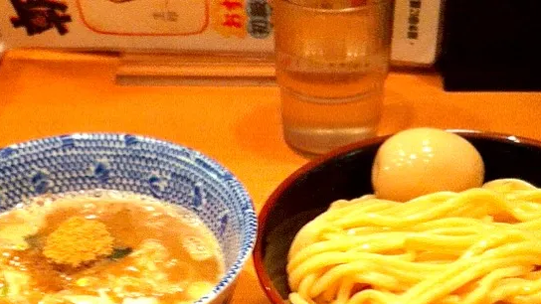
quick q: the soft boiled egg at [425, 164] under 0.23 meters from the cam? (Y/N) N
Can you tell how far the grated ginger mound at [78, 242] is from the camera in m? Tell me briefly. About 0.552 meters from the camera.
Please determine how far apart pixel [419, 201] and the grated ginger mound at [78, 242] are. Answer in m. Tell me briefly. It's about 0.162 meters.
Give me the range from the camera to pixel [426, 275]. Answer in m. Tell me briefly. Estimated at 0.507 meters.
How far does the camera sit from pixel [524, 11] in m? Tell me briefly. Pixel [524, 11] sits about 0.724 meters away.
Tell me how far it is between the soft boiled egg at [425, 164] and pixel [426, 275]. Answer in m. Tell me briefly. About 0.073 meters.
How far back from the lens is pixel [419, 201] in m? Tell me briefly. Looks like 0.547 meters.
